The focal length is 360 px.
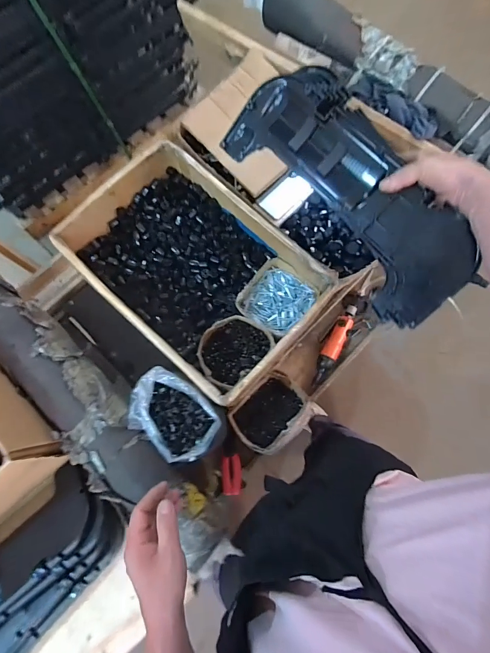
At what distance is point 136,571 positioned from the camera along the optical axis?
443 millimetres

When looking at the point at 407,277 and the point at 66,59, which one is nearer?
the point at 407,277

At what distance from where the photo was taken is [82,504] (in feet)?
2.256

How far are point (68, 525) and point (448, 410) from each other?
1.268m

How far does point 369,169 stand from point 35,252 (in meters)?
1.533

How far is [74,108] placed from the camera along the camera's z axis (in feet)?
4.571

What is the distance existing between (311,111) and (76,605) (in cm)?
105.4

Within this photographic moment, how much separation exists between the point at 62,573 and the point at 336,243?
34.95 inches

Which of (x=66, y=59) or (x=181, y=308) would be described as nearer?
(x=181, y=308)

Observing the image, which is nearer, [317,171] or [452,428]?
[317,171]

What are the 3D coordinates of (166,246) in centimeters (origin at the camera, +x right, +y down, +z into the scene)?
(-19.2, -19.5, 86.7)

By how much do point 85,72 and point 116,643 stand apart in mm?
1656

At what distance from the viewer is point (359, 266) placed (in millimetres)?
805

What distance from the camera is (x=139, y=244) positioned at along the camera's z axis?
0.860 metres

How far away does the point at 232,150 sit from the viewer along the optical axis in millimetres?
672

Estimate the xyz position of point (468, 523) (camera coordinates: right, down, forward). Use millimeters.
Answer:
(170, 150, 271)

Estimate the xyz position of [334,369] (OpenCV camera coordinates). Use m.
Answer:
(0.222, 0.105, 0.880)

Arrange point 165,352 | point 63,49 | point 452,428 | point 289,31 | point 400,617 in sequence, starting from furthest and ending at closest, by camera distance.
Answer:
point 452,428 → point 63,49 → point 289,31 → point 165,352 → point 400,617

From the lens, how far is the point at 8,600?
637mm

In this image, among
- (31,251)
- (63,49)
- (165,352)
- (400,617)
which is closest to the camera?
(400,617)

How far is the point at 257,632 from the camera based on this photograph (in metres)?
0.360

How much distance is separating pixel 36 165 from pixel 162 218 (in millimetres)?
1075

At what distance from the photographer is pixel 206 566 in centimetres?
60.0
